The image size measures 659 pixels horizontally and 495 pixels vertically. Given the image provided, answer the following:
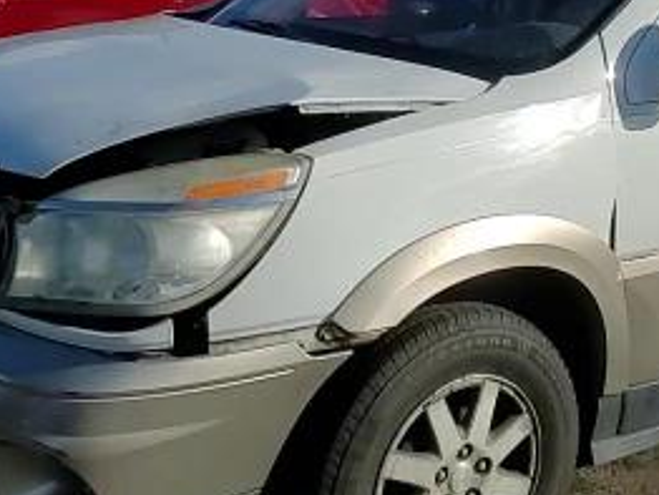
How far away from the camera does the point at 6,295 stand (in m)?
2.71

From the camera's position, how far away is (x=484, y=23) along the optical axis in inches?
137

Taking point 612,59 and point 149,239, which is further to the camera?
point 612,59

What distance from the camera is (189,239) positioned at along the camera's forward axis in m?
2.64

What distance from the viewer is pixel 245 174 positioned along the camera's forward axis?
8.83ft

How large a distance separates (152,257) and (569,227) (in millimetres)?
988

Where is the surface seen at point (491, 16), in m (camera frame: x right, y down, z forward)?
(0.43, -0.61, 3.50)

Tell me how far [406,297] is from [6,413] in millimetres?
810

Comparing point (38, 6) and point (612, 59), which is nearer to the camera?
point (612, 59)

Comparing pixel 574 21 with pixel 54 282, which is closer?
pixel 54 282

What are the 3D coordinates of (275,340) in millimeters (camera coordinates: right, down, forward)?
(-104, 183, 2714)

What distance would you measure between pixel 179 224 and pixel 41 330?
0.33 metres

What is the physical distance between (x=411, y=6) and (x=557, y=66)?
2.19 feet

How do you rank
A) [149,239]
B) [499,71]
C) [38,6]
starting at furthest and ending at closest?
[38,6] > [499,71] > [149,239]

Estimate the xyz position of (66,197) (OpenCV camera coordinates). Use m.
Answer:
(-0.50, -0.10, 2.68)

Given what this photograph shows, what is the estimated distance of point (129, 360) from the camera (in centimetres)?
261

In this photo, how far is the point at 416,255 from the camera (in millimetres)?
2836

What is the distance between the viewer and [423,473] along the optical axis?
299 centimetres

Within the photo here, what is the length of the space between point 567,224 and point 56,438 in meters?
1.21

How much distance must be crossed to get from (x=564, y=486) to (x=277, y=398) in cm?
90

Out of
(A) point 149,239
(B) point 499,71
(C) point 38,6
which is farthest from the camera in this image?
(C) point 38,6

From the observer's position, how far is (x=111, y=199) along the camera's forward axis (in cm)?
266

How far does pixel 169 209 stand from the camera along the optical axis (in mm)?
2636
